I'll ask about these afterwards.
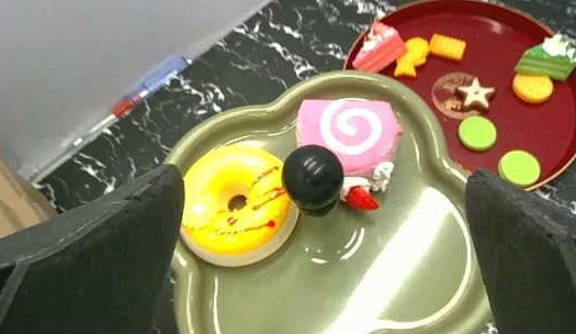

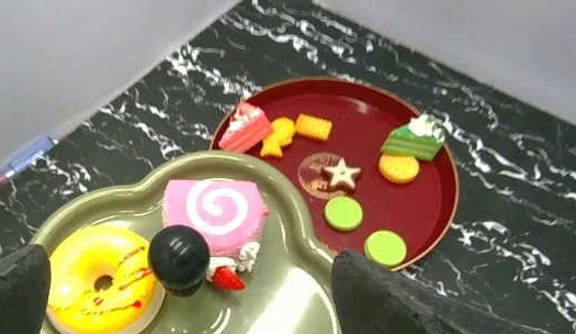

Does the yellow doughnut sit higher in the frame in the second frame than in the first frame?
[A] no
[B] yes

[A]

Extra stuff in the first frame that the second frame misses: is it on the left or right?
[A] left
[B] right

[A]

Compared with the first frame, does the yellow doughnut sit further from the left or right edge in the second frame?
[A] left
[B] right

[B]

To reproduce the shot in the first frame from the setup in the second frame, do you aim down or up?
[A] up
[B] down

[B]

